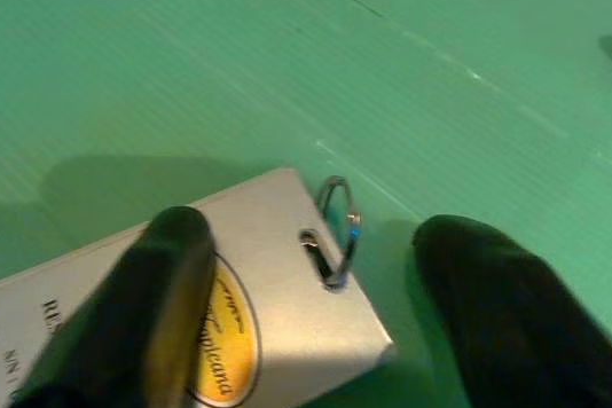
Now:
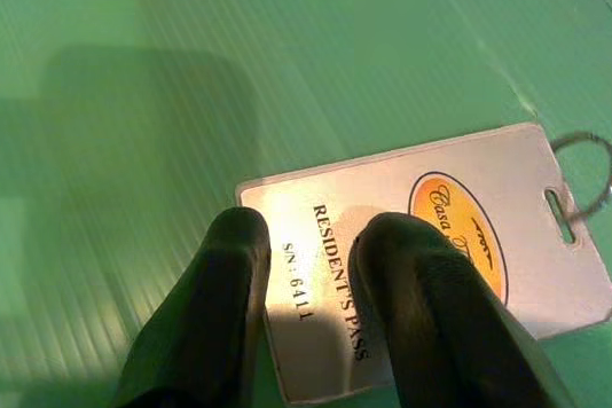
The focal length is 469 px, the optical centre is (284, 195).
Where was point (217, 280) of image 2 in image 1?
on the gripper
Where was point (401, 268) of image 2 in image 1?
on the gripper
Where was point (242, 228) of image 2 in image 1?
on the gripper
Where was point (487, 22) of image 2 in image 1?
[219, 110]
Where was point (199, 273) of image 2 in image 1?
on the gripper
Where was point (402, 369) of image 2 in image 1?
on the gripper
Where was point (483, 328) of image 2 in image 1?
on the gripper
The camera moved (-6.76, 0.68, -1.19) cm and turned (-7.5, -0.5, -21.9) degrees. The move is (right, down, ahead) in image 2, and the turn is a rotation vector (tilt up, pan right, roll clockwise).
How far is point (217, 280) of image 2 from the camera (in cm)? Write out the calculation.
Same point in image 1: it moves with the camera, so can't triangulate
Depth by eye ≈ 7.2 cm
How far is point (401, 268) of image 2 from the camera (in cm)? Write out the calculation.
Same point in image 1: it moves with the camera, so can't triangulate
Depth by eye ≈ 8.1 cm
